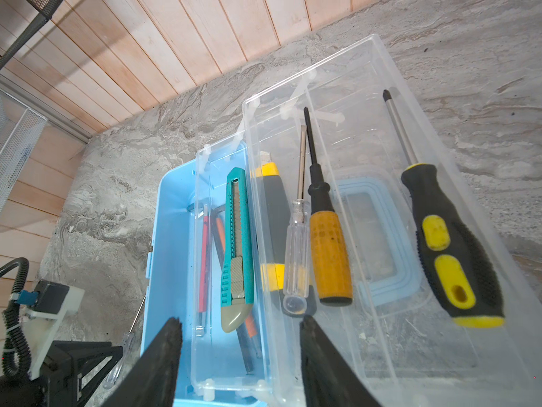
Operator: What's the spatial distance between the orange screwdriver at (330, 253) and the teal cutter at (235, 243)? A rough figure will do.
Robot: 109 mm.
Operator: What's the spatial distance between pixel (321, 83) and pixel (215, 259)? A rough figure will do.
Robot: 245 mm.
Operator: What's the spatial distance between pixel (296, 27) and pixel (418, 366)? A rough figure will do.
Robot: 520 mm.
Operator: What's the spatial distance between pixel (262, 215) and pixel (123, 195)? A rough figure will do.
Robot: 421 mm.
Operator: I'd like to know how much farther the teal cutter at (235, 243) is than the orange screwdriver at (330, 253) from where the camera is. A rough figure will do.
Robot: 80 mm.
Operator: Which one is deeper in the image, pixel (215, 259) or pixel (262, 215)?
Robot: Pixel (215, 259).
